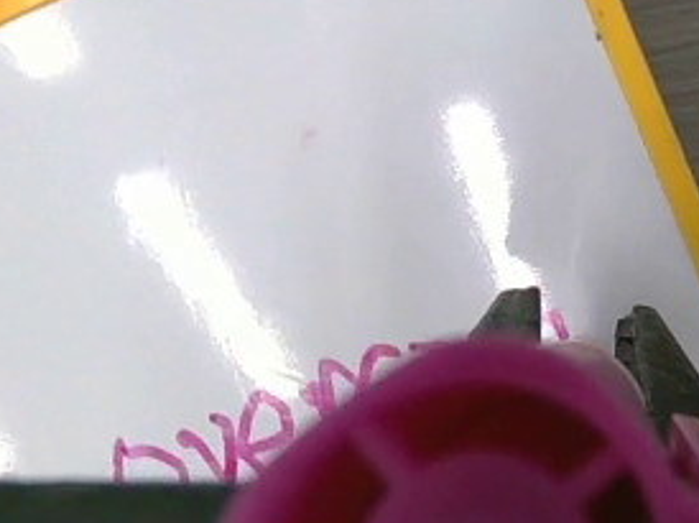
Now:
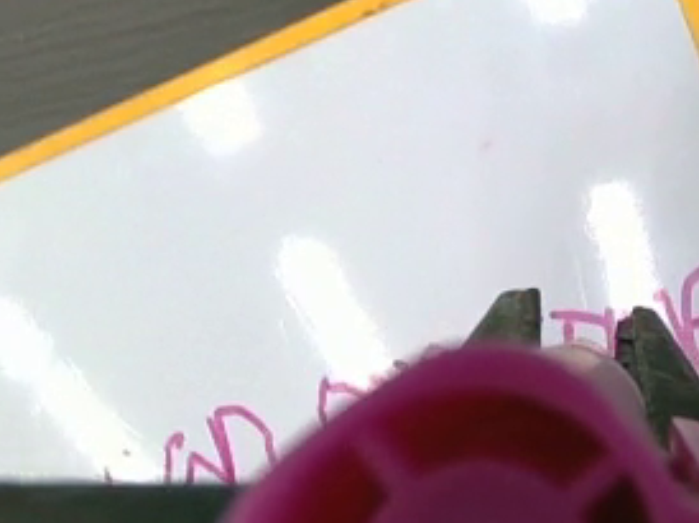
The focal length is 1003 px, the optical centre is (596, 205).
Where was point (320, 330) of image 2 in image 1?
[101, 385]
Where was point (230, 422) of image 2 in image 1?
out of view
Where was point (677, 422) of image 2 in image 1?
on the gripper
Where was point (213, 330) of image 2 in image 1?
out of view
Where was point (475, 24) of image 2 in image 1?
out of view
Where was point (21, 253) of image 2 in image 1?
out of view
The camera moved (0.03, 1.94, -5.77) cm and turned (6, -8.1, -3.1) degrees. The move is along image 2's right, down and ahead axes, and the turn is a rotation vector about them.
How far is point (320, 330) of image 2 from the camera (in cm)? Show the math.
Match in image 1: (101, 385)
Lens distortion: small
Corrected for the turn = (101, 385) rotated by (-6, 8.1, 3.1) degrees = (247, 460)
Shift in y = 460 - 330 = 130 px
Pixels from centre = 460 - 205 = 255 px
Depth = (focal length * move down - pixels from centre * move ahead) / shift = (1003 * 1.94 - 255 * (-5.77)) / 130 = (1945.82 - (-1471.35)) / 130 = 3417.17 / 130 = 26.3 cm
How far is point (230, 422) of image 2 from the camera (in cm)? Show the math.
Match in image 1: out of view, so can't triangulate
Depth by eye ≈ 27.3 cm
